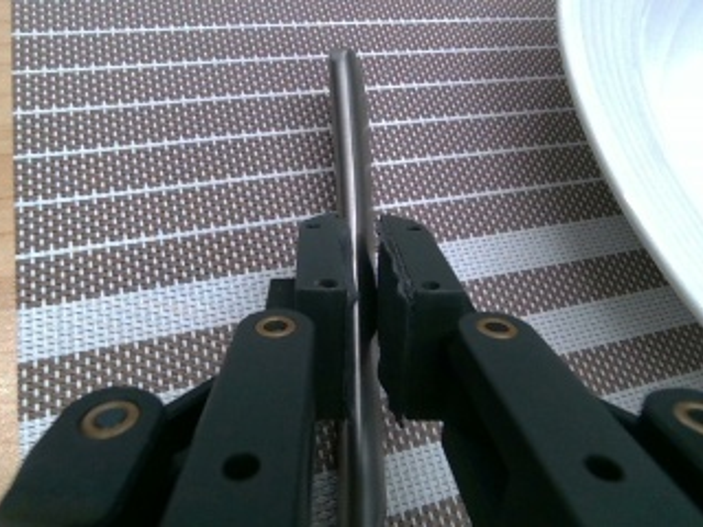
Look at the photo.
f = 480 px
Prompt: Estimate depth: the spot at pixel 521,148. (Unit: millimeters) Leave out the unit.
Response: 141

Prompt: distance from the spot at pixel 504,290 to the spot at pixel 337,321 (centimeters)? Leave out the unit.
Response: 6.1

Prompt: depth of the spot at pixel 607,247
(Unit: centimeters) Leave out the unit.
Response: 13.4

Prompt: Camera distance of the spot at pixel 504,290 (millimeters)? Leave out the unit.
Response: 122

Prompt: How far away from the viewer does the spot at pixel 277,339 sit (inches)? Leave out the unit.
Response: 2.7

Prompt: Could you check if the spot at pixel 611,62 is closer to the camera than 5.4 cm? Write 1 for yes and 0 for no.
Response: 0

